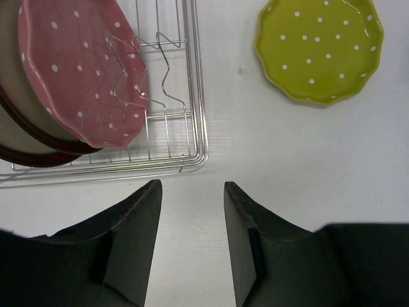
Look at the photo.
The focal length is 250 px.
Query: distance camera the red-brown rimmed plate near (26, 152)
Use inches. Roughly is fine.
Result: Around 10 in
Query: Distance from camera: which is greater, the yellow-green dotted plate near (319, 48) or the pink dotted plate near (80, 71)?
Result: The yellow-green dotted plate
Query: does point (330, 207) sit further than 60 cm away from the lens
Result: No
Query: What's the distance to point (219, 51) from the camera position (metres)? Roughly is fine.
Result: Around 0.39 m
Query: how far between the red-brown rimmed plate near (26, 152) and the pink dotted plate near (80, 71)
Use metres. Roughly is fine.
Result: Around 0.11 m
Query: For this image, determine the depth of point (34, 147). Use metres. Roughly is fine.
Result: Around 0.27 m
